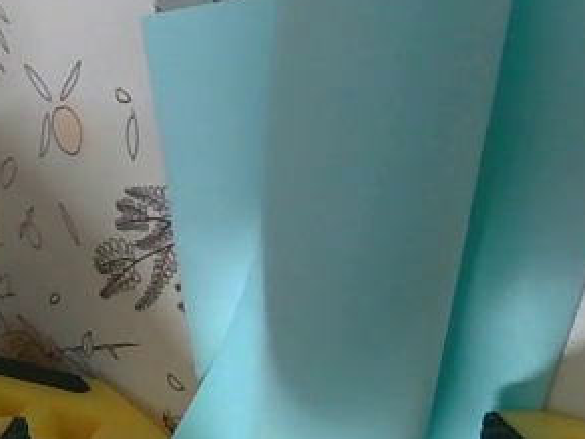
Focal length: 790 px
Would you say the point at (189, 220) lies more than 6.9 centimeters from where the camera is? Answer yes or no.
Yes.
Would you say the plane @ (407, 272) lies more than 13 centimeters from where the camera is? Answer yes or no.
No.
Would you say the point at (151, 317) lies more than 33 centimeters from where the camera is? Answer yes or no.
No.
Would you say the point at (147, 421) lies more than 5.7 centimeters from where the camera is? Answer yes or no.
Yes.
